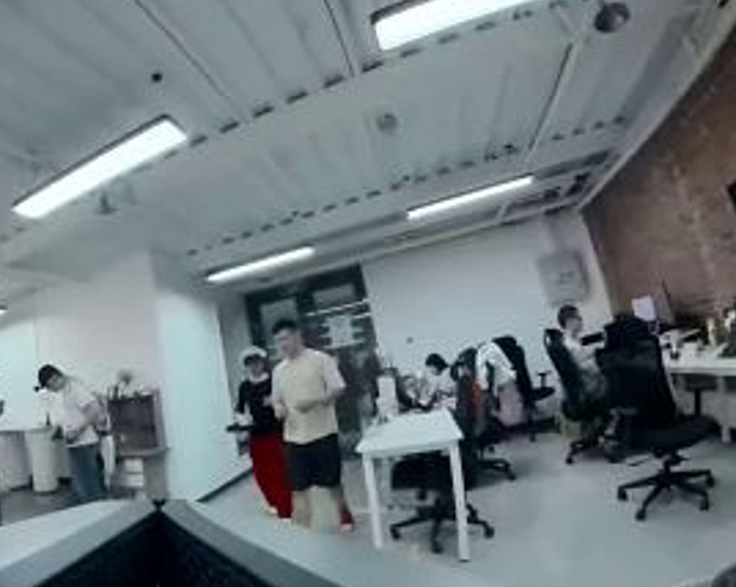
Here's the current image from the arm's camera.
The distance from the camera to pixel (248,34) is 188.2 cm.
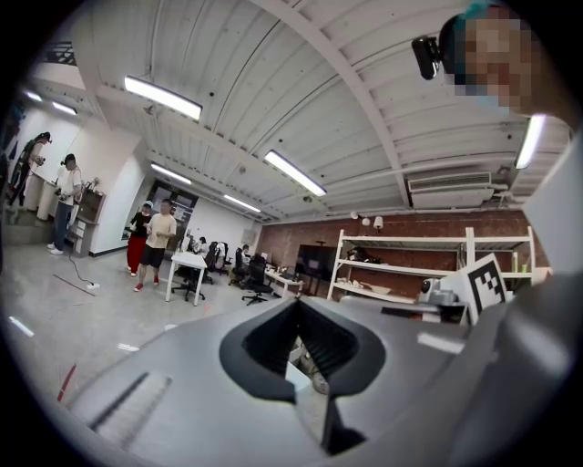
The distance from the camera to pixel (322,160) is 209.8 cm.
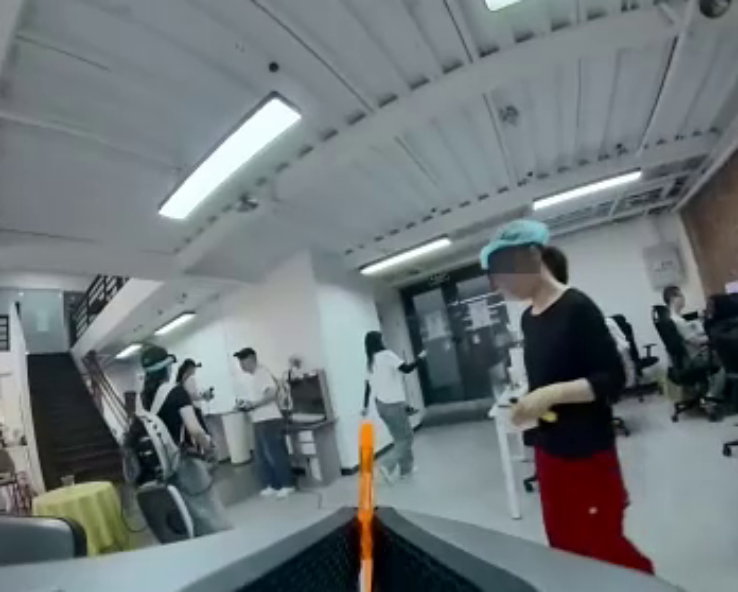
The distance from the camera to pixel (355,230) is 404.4 cm.
